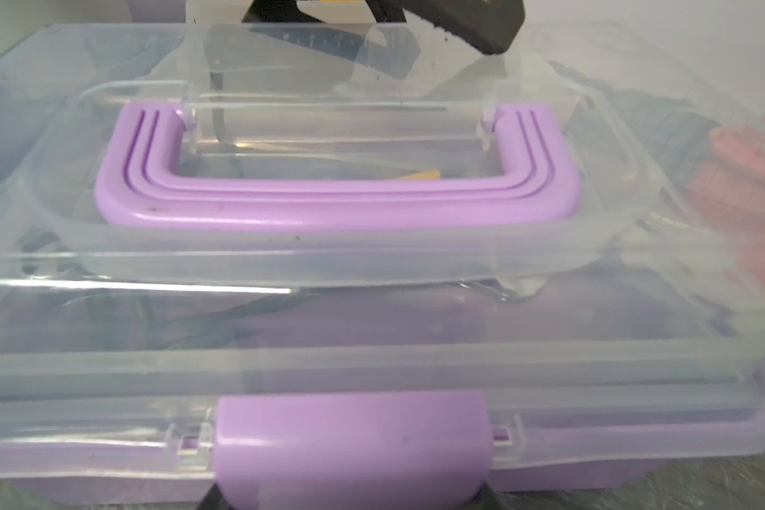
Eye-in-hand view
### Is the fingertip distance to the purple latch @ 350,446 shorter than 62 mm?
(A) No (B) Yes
B

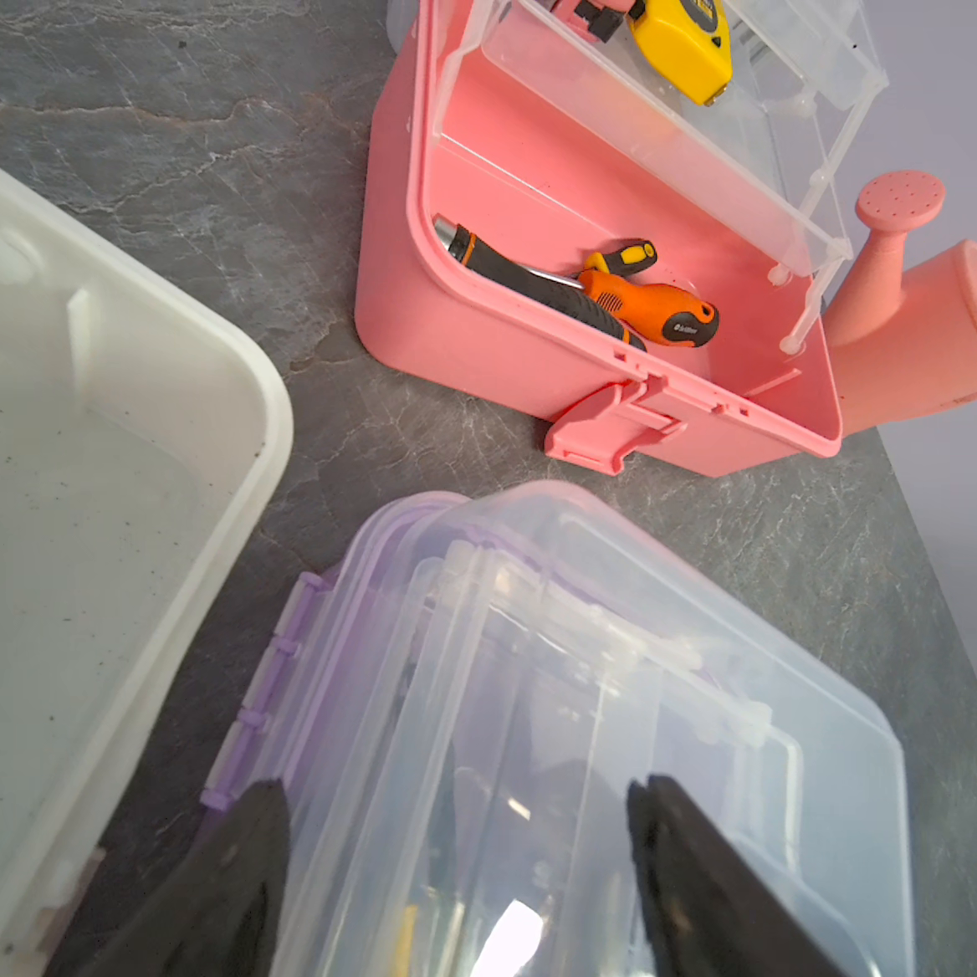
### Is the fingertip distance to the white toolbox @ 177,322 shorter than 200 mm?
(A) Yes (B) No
A

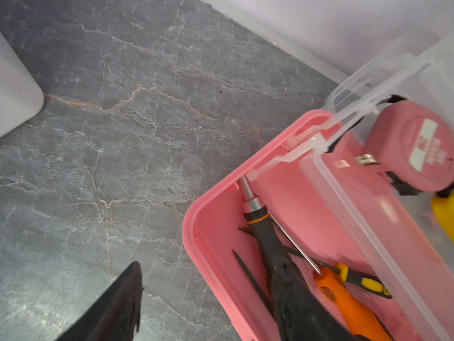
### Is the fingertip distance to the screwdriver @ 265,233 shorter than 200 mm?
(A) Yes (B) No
A

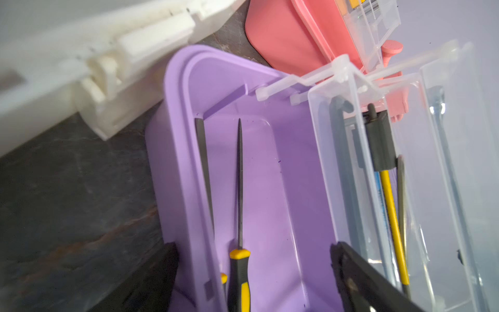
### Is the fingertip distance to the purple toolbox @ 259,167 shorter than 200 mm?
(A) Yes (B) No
A

